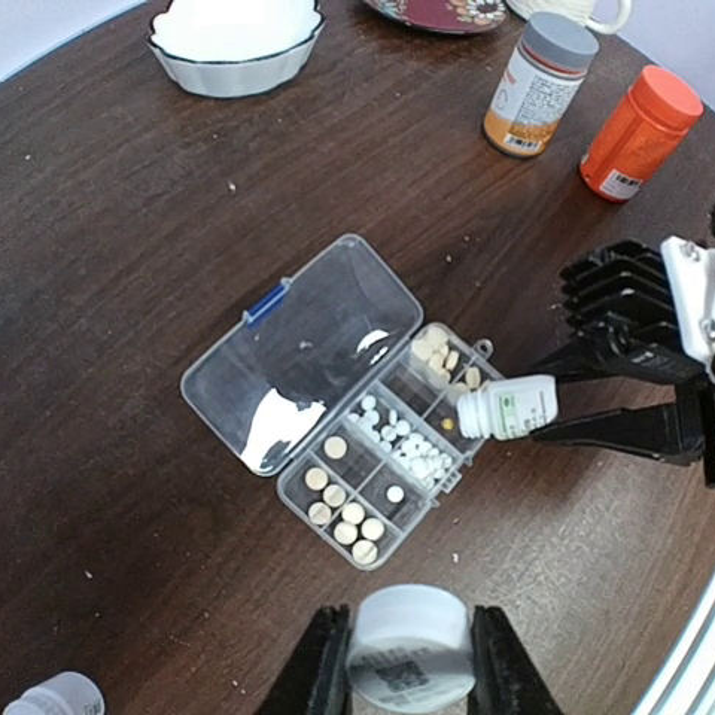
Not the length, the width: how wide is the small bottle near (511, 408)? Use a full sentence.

For the small bottle near (511, 408), the width is 29 millimetres.

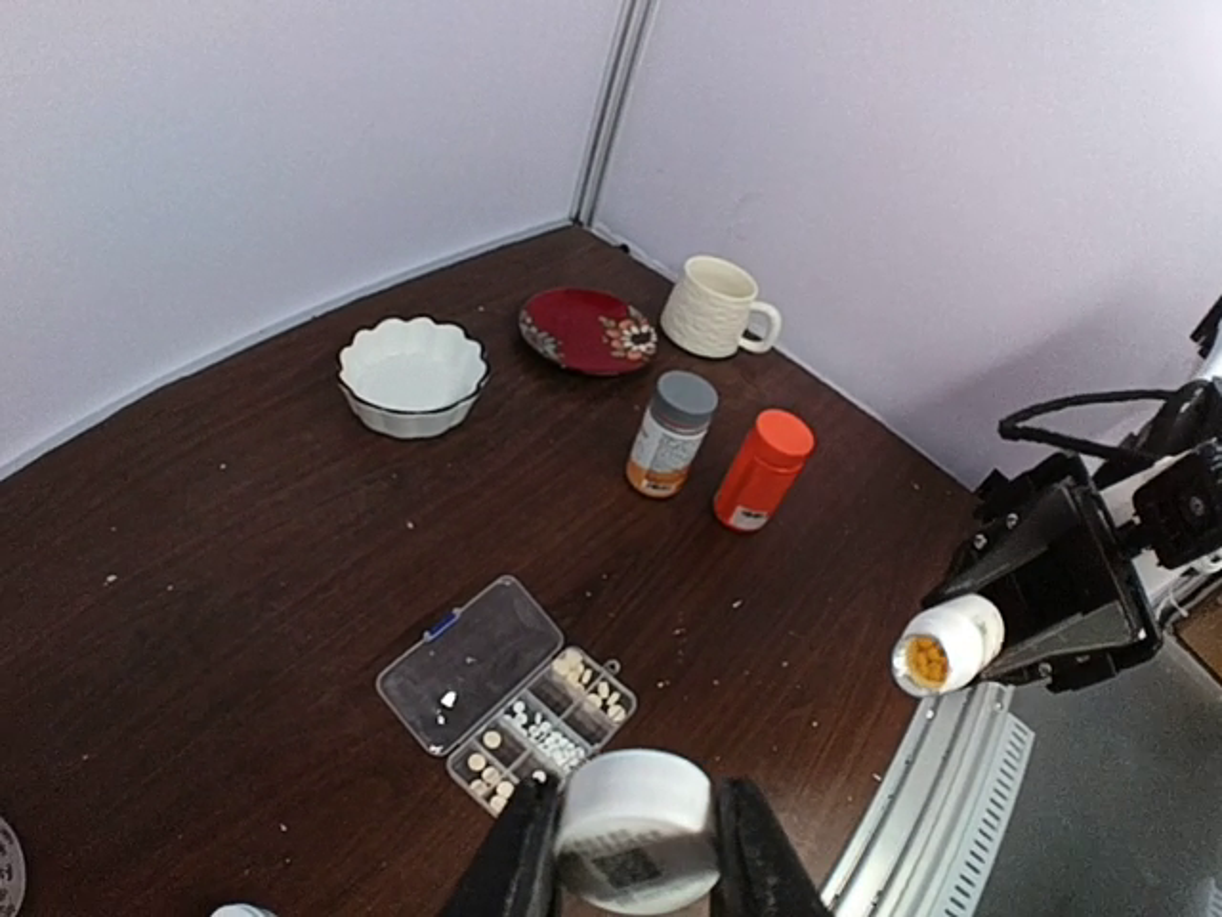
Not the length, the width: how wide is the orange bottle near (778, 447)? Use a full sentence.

For the orange bottle near (778, 447), the width is 51 millimetres.

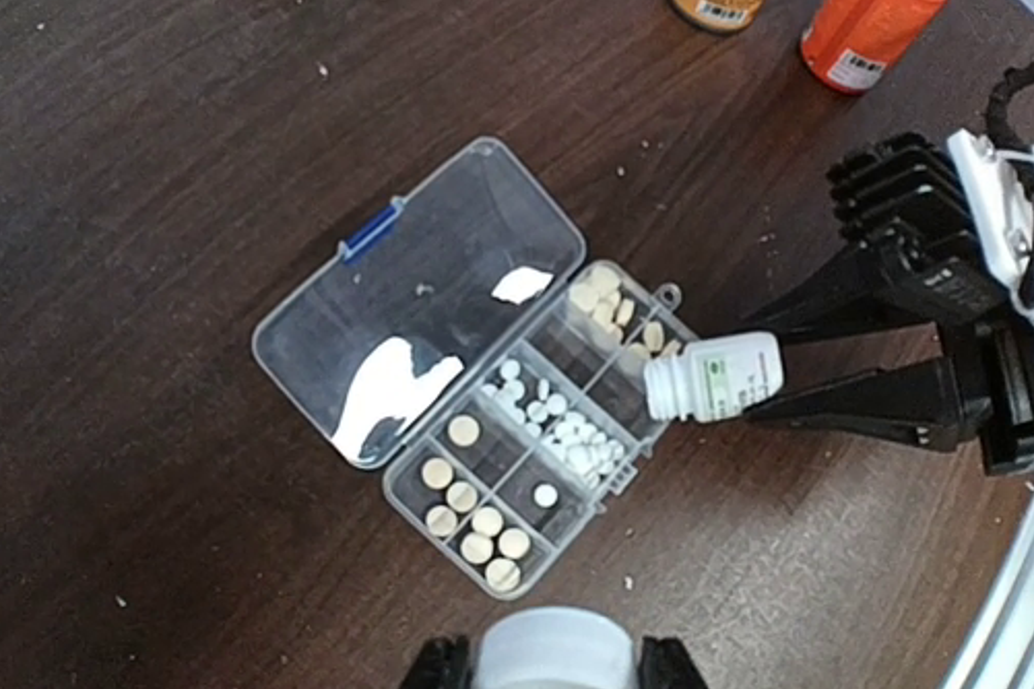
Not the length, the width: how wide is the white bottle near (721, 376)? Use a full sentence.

For the white bottle near (721, 376), the width is 27 millimetres.

